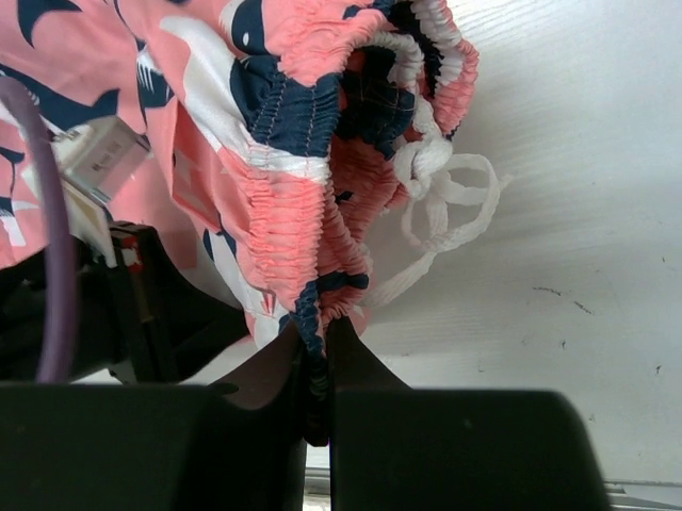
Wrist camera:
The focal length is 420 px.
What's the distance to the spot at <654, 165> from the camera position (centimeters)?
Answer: 20.8 centimeters
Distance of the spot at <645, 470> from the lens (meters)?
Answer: 0.259 meters
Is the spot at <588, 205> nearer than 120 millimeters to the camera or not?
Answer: no
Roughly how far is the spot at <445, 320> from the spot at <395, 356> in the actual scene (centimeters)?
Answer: 4.6 centimeters
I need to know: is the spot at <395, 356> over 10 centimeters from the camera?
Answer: yes
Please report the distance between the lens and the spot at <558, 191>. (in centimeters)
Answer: 22.6 centimeters
